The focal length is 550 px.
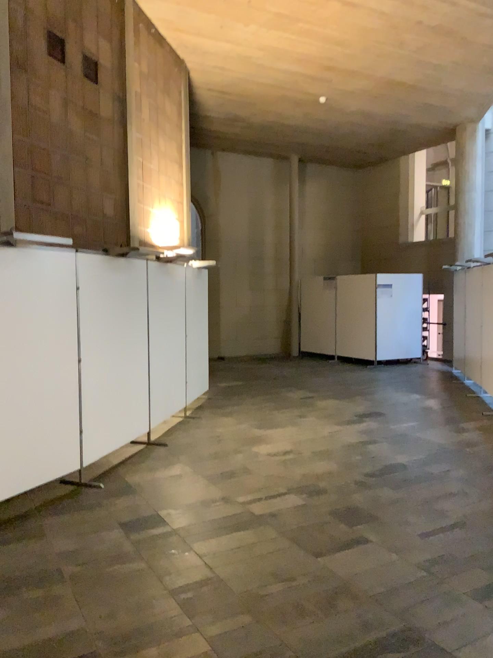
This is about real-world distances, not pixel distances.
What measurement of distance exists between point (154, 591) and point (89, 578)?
399 mm

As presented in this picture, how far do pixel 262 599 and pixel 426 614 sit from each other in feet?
2.66

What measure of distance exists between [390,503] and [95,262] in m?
3.09

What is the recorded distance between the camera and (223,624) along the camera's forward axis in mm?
2586

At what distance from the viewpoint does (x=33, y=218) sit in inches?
173

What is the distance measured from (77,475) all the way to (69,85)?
3.41 meters

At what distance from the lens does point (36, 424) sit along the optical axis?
13.5 ft

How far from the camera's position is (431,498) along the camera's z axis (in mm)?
4055

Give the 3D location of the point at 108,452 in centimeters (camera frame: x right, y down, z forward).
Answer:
(-124, 118, 493)

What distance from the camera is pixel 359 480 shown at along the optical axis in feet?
14.5

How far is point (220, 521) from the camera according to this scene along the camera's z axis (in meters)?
3.67

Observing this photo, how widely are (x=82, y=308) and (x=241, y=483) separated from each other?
76.6 inches

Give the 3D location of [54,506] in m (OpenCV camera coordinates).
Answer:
(-1.38, 1.33, 3.93)

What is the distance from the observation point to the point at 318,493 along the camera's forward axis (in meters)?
4.16

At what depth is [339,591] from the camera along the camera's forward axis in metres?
2.87

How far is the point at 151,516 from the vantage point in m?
3.76

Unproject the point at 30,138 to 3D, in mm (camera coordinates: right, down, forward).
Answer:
(-1712, -1458, 4352)
